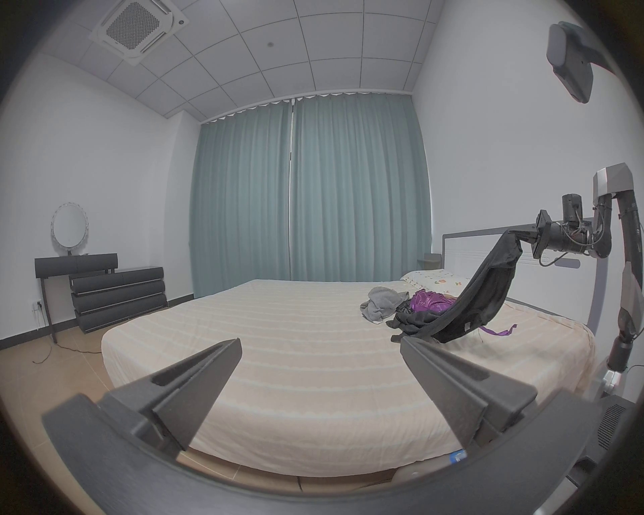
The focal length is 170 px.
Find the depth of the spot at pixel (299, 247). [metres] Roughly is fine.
2.0 m.
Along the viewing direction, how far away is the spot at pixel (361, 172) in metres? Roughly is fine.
1.9 m.
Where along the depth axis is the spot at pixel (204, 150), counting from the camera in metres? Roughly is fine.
2.1 m.
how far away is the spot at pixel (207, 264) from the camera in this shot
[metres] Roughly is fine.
2.2 m.
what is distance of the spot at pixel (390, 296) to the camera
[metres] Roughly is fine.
0.8 m.
